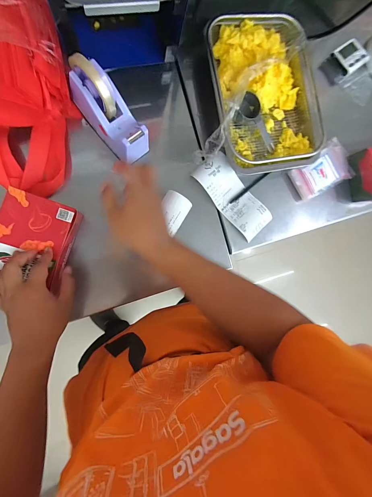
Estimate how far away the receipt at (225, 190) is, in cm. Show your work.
Opposite edges: (203, 164), (258, 233)
True span: about 18.6 cm
Span in pixels = sqrt((258 - 203)^2 + (233 - 164)^2) = 88 px
Focal length: about 260 px
Depth = focal length * true span / span in pixels = 260 * 18.6 / 88 = 55.0 cm
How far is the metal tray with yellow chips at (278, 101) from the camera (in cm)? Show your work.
Opposite edges: (252, 15), (279, 171)
True span: about 32.5 cm
Span in pixels = sqrt((279 - 252)^2 + (171 - 15)^2) = 158 px
Depth = focal length * true span / span in pixels = 260 * 32.5 / 158 = 53.5 cm
